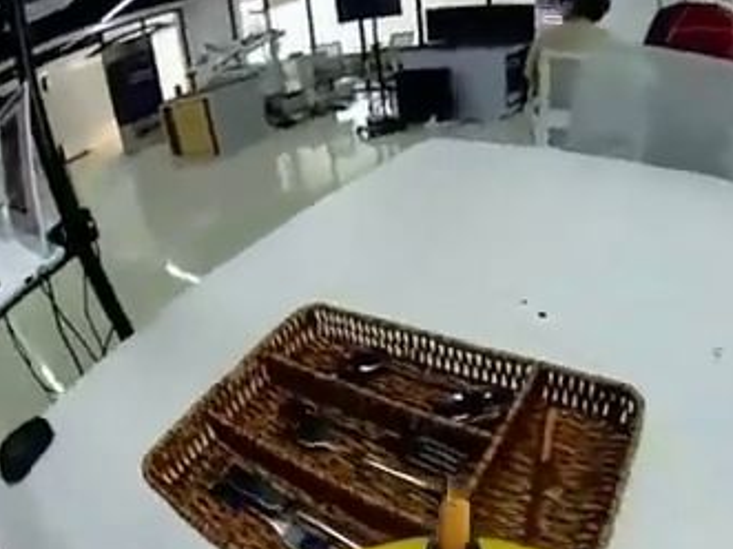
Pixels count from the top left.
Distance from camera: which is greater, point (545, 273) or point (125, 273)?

point (125, 273)

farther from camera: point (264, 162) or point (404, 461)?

point (264, 162)

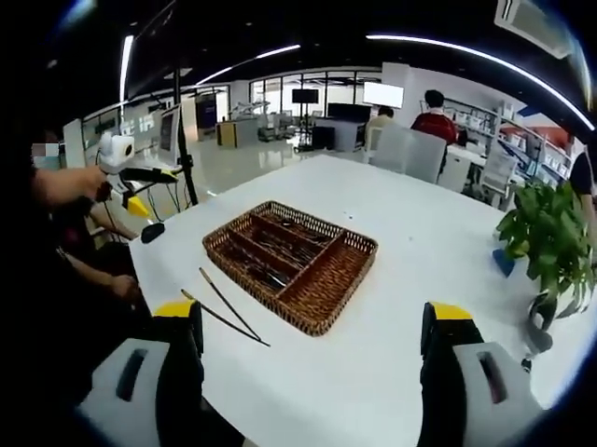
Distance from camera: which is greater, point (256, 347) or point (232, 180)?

point (232, 180)

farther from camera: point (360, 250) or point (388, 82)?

point (388, 82)

